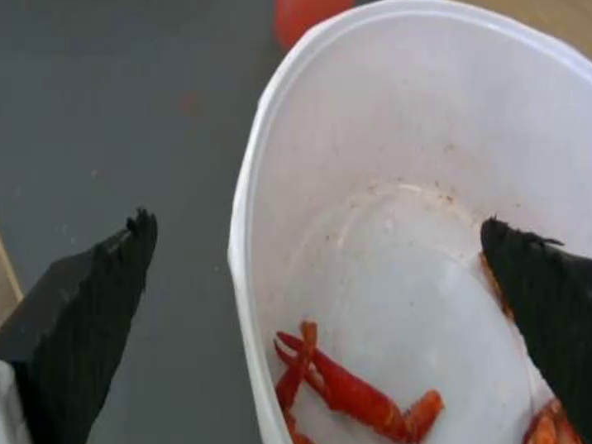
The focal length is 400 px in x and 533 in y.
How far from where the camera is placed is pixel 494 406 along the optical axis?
0.22m

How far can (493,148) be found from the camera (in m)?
0.25

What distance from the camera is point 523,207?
25.2 cm

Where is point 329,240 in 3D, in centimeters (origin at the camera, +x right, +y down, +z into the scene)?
(2.0, 0.8, 24.6)

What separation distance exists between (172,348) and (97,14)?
209 millimetres

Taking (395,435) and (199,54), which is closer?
(395,435)

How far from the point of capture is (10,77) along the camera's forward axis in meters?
0.26

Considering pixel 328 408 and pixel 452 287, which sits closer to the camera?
pixel 328 408

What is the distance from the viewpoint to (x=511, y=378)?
0.762ft

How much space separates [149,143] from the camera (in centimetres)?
25.5

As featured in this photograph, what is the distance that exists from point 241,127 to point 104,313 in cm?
19.5

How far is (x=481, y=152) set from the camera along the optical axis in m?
0.25

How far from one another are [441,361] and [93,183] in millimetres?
217

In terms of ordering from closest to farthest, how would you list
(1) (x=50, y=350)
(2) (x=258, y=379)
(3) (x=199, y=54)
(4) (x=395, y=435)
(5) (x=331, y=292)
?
(1) (x=50, y=350)
(2) (x=258, y=379)
(4) (x=395, y=435)
(5) (x=331, y=292)
(3) (x=199, y=54)

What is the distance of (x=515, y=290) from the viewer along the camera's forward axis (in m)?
0.11

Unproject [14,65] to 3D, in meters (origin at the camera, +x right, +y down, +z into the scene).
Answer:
(-0.188, -0.078, 0.263)

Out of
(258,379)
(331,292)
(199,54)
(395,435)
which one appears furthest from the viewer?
(199,54)

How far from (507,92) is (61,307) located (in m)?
0.24

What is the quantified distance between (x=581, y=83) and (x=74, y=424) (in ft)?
0.83

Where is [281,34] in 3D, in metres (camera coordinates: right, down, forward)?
(-0.012, -0.111, 0.317)

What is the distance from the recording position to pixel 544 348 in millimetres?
100

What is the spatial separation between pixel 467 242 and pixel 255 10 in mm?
215
